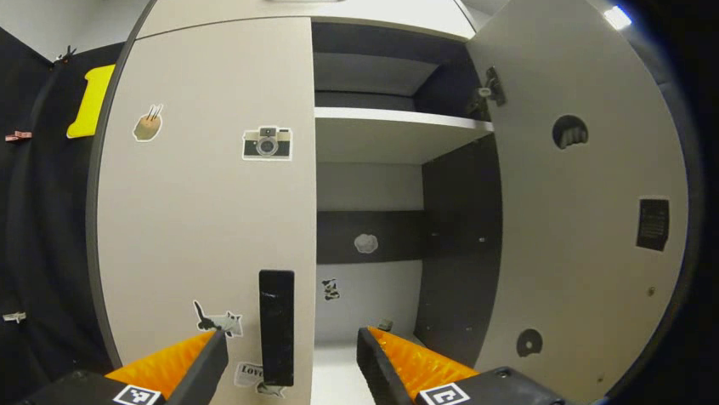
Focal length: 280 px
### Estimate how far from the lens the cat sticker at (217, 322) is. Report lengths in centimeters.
22.9 cm

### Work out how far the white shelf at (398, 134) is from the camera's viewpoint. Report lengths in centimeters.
37.8 cm

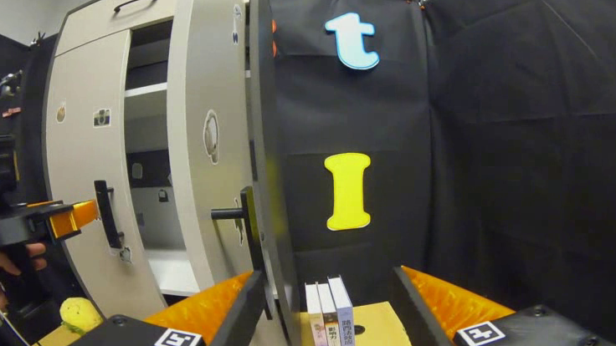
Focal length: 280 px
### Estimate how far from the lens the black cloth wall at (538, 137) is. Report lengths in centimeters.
50.3 cm

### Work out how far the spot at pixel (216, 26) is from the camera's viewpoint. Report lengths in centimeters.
24.2 cm

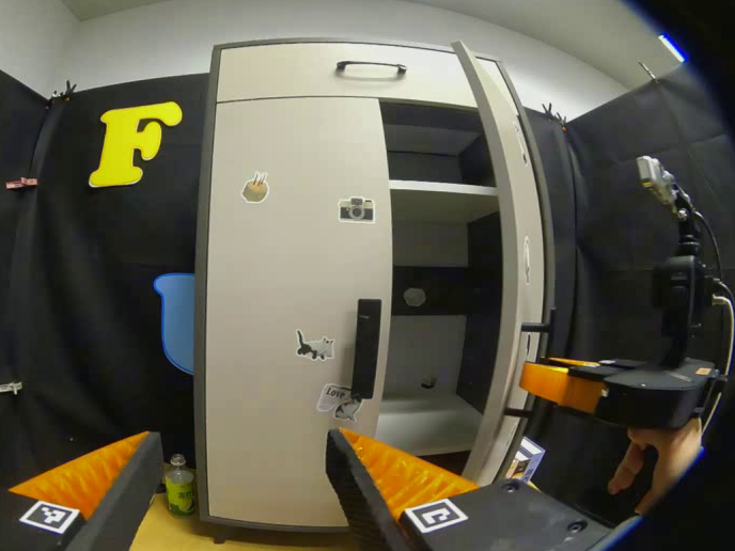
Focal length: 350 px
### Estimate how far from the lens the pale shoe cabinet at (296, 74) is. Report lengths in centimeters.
47.5 cm

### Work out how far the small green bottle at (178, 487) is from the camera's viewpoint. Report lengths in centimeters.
51.3 cm

